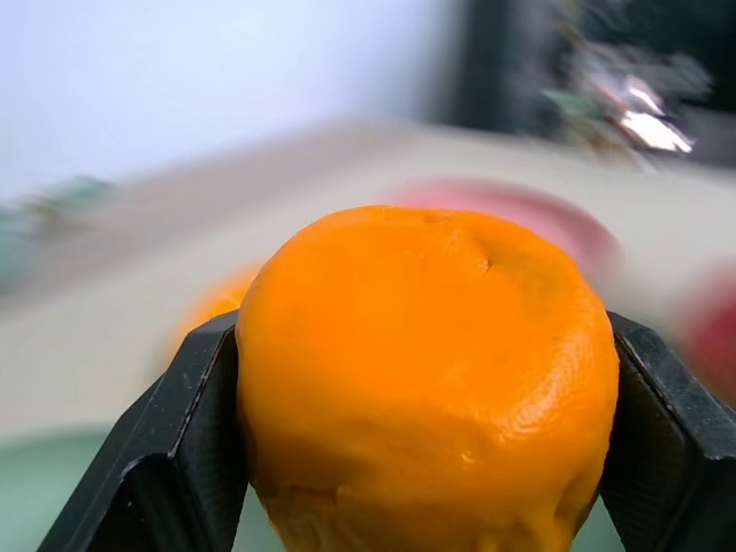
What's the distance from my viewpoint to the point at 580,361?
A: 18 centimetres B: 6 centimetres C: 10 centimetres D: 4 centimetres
B
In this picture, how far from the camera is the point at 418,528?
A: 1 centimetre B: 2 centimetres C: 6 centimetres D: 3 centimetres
C
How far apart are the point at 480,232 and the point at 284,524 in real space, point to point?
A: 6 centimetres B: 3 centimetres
A
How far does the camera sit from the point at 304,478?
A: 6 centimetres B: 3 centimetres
A
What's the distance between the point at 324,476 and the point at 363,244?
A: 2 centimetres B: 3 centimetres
B
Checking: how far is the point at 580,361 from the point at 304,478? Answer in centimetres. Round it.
4 centimetres
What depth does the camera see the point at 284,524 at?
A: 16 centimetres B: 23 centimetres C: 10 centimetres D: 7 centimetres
D
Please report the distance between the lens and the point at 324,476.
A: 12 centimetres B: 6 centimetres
B
